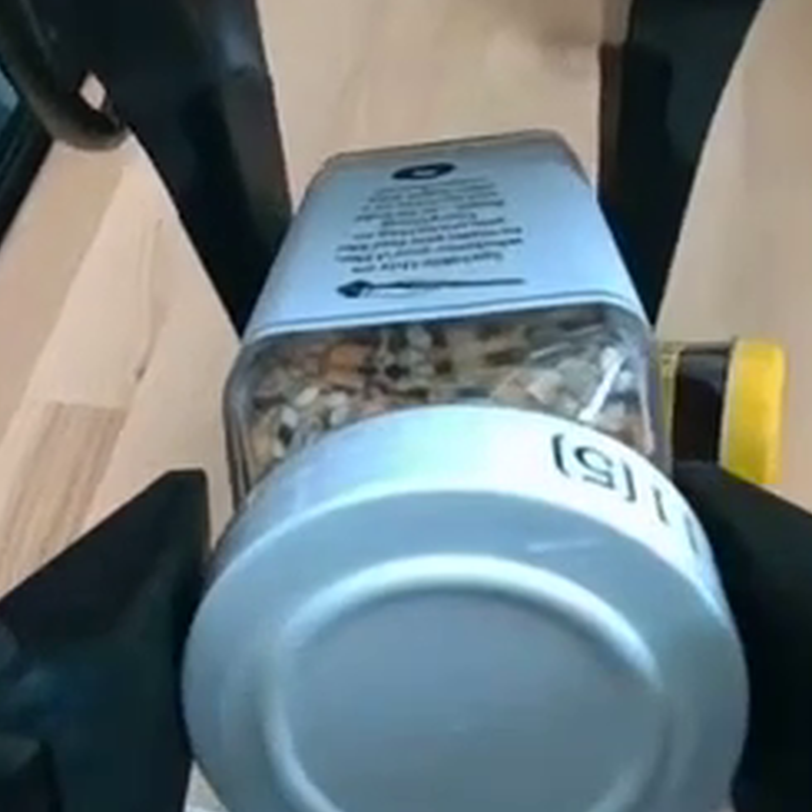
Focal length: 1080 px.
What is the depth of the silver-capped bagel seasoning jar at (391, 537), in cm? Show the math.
Real size ≈ 3.6 cm
Edges: (216, 559), (686, 501)
Apparent size = √((686 - 216)² + (559 - 501)²) = 474 px
Distance from the camera = focal length × real size / apparent size = 1080 × 3.6 / 474 = 8.2 cm
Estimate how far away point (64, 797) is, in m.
0.06
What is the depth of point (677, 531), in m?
0.08
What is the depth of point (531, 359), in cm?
9.7
